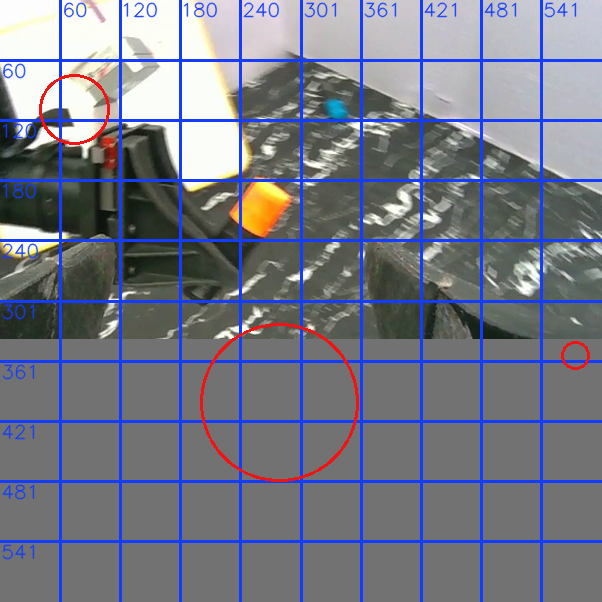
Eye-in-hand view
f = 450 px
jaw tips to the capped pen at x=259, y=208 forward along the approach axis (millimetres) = 99
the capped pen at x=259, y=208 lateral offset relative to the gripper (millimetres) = right: 8
